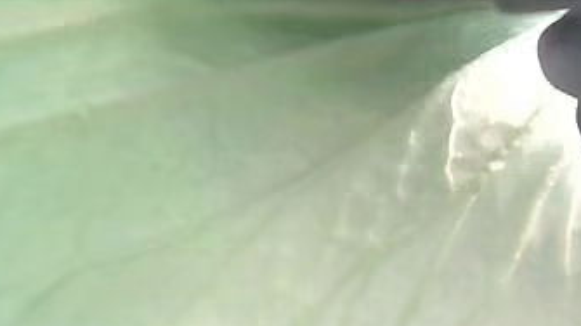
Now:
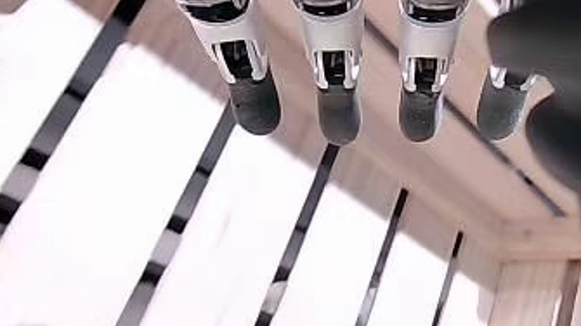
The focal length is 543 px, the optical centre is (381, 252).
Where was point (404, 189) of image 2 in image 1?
hidden
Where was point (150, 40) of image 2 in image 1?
out of view
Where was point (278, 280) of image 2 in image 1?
out of view
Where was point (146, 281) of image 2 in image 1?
out of view
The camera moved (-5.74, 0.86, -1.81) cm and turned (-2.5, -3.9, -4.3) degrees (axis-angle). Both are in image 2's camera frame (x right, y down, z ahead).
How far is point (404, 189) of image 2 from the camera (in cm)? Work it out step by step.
In image 1: hidden, so can't triangulate
Estimated depth ≈ 44.9 cm
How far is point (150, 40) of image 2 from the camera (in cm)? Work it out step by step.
In image 1: out of view, so can't triangulate
Estimated depth ≈ 31.9 cm
